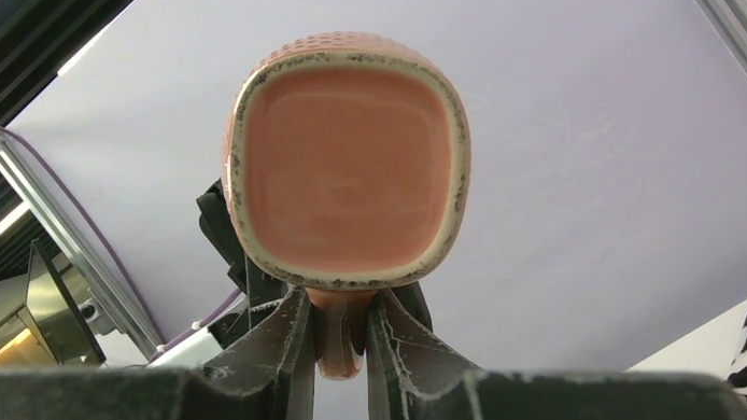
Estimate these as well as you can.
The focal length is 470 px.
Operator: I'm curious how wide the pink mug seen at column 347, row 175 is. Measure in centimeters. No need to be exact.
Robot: 5cm
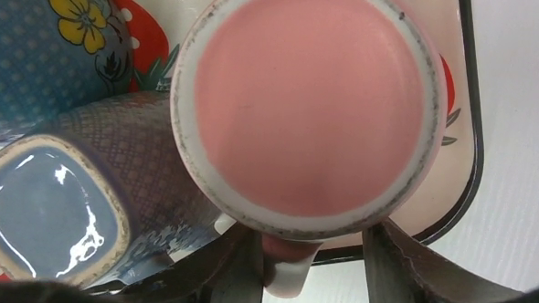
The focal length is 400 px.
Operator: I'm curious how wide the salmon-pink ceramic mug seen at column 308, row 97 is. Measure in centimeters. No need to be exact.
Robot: 6cm
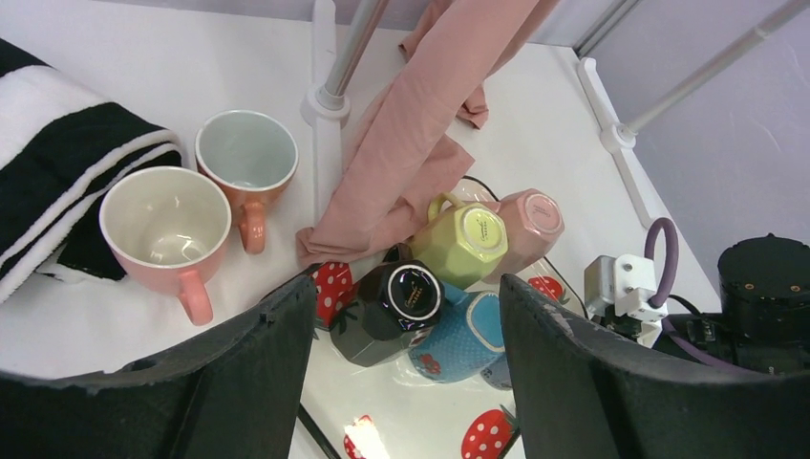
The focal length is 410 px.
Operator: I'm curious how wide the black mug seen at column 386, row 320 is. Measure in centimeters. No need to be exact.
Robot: 7cm
